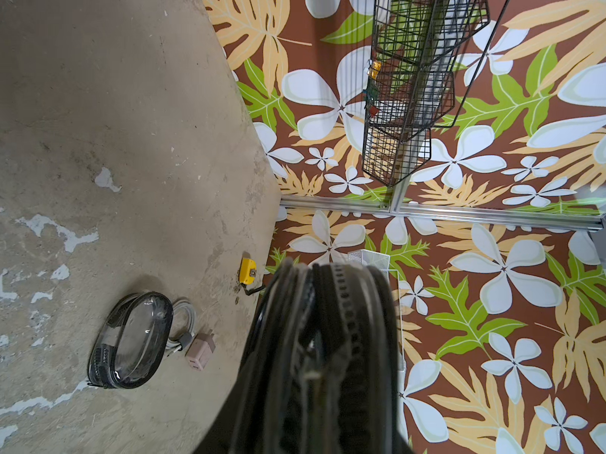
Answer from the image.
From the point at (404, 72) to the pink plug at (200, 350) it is 57.9 cm.
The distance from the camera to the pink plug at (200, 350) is 44.9 cm.
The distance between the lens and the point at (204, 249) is 47.0 cm.
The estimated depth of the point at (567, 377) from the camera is 61.5 cm.
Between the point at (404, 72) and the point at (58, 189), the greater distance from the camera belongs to the point at (404, 72).
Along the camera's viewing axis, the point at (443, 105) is 49.2 cm out.
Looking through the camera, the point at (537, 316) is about 67.8 cm away.
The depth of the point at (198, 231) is 44.9 cm.
